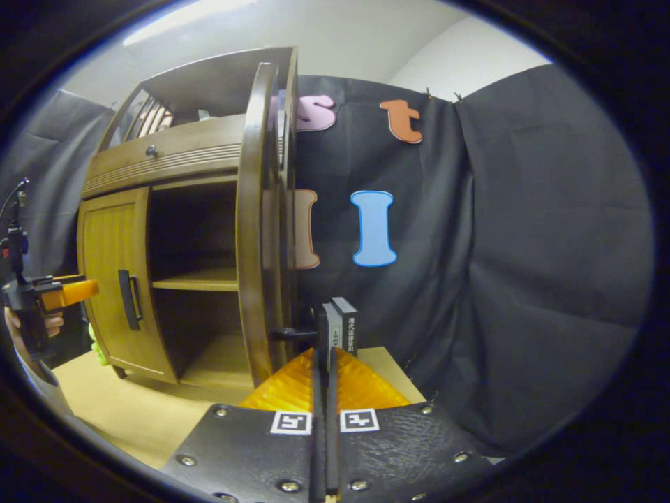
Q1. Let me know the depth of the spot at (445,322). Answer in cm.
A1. 86.8 centimeters.

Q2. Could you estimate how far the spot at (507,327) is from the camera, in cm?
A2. 60.4 centimeters.

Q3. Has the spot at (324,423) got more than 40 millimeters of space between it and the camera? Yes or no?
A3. Yes.

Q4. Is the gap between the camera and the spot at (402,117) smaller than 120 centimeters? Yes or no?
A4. Yes.

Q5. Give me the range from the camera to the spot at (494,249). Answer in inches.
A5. 28.2 inches.

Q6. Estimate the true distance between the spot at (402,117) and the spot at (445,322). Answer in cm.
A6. 104.0 centimeters.

